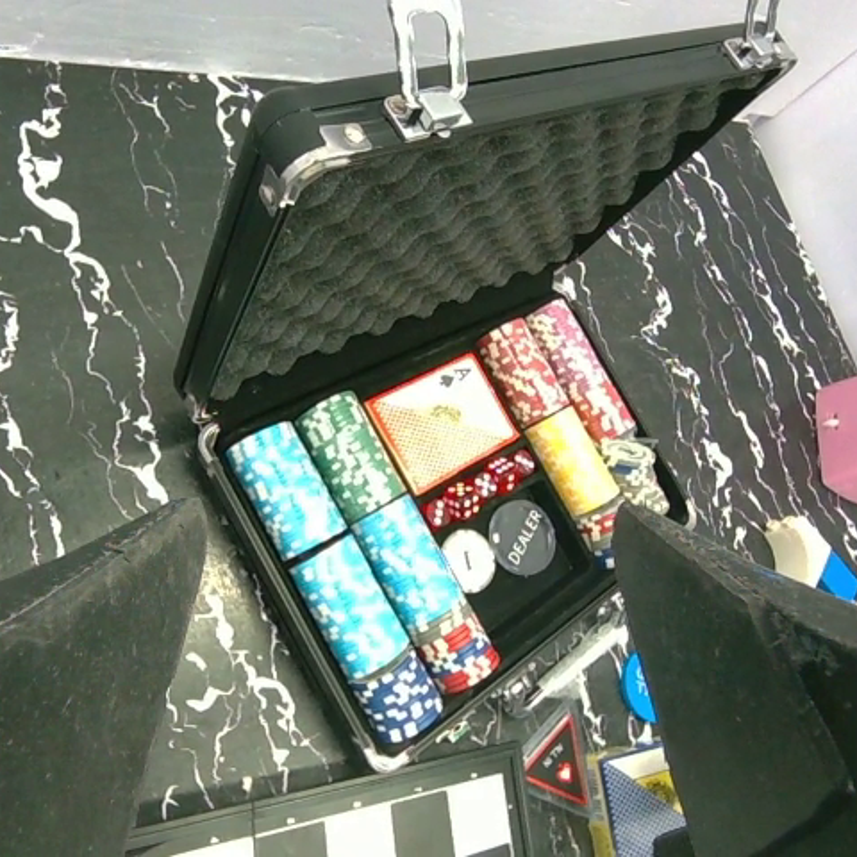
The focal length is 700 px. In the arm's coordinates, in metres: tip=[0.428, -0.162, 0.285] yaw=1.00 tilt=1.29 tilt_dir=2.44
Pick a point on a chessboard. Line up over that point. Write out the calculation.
Chessboard: at (468, 795)
Where the gripper would land: (190, 636)
Gap right in the picture ≈ 0.157 m
Gap up in the picture ≈ -0.078 m
Picture right, in the arm's axes = (cos(yaw), sin(yaw)) = (cos(1.00), sin(1.00)) = (0.540, 0.841)
Picture up, in the arm's axes = (-sin(yaw), cos(yaw)) = (-0.841, 0.540)
Move = gap right × picture right + gap up × picture up = 0.157 × (0.540, 0.841) + (-0.078) × (-0.841, 0.540) = (0.150, 0.090) m
Goal = tip + move = (0.428, -0.162) + (0.150, 0.090) = (0.578, -0.072) m
Length of the move = √(0.150² + 0.090²) = 0.175 m
Lined up to begin with (within 0.02 m)? 0.175 ≥ 0.02, so no
